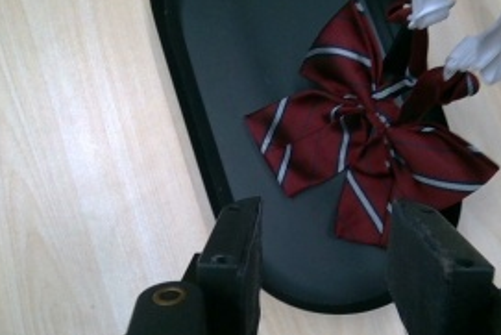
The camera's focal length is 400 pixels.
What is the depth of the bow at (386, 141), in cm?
24.6
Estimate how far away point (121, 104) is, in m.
0.280
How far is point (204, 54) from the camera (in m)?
0.282
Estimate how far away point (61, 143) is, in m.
0.277
